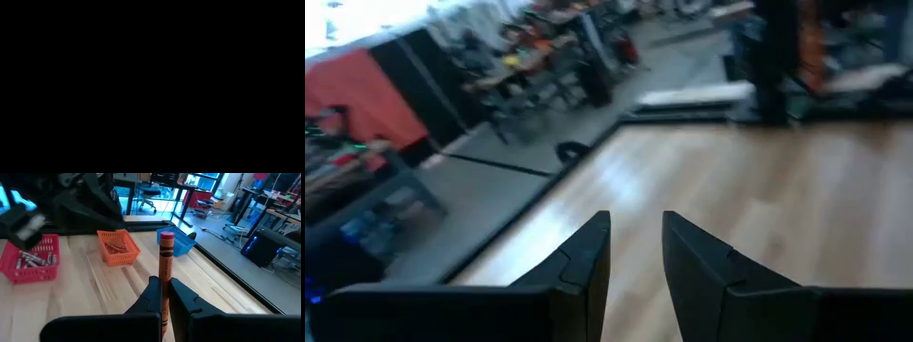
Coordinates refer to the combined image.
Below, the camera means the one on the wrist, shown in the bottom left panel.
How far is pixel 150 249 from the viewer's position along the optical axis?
64.3 centimetres

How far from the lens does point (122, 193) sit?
9.720 ft

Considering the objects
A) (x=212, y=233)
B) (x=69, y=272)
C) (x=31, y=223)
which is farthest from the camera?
(x=212, y=233)

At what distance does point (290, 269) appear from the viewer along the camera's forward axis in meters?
2.888

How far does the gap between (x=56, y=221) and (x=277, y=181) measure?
13.477 feet

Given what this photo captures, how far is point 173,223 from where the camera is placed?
2.879 ft

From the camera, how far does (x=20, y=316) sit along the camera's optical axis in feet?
1.021

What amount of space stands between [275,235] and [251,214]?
153.8 centimetres

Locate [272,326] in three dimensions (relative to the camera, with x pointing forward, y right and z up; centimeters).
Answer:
(3.4, 2.7, -1.6)

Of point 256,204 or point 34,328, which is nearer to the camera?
point 34,328

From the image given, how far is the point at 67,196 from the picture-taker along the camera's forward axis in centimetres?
18.6

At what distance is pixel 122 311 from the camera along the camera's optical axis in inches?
14.87

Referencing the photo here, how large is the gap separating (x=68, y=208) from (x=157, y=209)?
3622mm

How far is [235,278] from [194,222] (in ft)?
10.552

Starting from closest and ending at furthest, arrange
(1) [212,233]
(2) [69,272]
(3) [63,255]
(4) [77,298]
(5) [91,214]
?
(5) [91,214] → (4) [77,298] → (2) [69,272] → (3) [63,255] → (1) [212,233]

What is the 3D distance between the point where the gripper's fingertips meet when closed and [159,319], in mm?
74

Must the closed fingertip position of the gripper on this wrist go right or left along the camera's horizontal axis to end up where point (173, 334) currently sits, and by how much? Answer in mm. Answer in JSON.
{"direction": "right", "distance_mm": 37}

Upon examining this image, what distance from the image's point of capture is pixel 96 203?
0.220 metres

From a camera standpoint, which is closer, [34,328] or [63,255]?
[34,328]

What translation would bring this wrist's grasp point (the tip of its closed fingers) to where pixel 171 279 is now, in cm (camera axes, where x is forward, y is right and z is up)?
(-1.0, 0.1, 0.4)

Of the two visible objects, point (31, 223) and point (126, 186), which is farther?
point (126, 186)

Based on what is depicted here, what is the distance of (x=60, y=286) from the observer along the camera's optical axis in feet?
1.281

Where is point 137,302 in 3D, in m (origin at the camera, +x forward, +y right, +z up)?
(0.067, -0.007, -0.020)

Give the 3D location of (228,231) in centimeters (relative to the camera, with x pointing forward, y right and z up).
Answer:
(372.5, 184.1, 64.0)

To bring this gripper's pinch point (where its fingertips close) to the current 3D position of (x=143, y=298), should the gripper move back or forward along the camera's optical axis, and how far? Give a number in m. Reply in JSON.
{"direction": "back", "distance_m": 0.038}

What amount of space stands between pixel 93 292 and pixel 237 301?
1.515 feet

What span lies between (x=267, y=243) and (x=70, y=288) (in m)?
3.077
